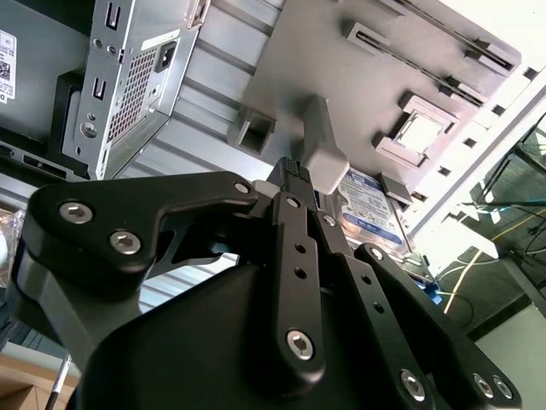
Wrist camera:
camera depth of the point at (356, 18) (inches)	11.9
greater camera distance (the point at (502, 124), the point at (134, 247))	point at (502, 124)
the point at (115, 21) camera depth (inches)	6.3
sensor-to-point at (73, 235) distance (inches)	2.6
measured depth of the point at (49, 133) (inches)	8.3
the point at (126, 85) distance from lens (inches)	9.4
